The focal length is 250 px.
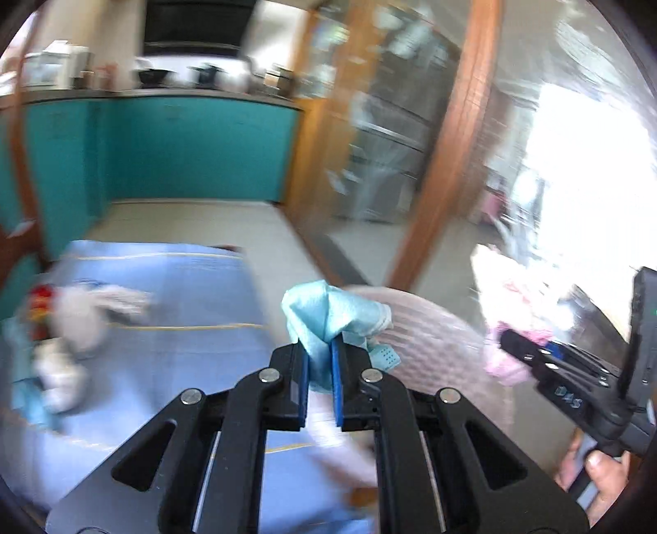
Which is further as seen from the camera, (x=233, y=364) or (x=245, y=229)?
(x=245, y=229)

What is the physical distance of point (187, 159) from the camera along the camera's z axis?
4.660ft

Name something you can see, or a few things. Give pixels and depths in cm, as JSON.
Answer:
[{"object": "blue mask", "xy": [329, 316], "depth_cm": 10.4}]

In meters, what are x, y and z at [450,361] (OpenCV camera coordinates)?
(0.212, 0.157, 0.343)

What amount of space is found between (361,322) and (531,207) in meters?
0.57

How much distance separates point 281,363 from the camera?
87 millimetres

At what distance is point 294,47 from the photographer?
1591 mm

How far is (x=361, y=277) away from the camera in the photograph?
102.0 centimetres

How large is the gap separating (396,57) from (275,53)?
57.92 inches

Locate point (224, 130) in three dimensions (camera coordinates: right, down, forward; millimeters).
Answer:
(-617, -884, 1416)

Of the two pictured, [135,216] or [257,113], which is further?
[257,113]

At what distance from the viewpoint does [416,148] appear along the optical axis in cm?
70.9

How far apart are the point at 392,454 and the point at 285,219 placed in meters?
1.76

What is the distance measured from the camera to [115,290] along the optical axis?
10.09 inches

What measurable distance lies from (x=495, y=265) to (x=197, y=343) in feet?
1.12

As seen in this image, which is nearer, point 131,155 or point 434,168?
point 434,168

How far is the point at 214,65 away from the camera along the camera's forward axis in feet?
4.63

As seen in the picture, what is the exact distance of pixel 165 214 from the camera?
55.16 inches
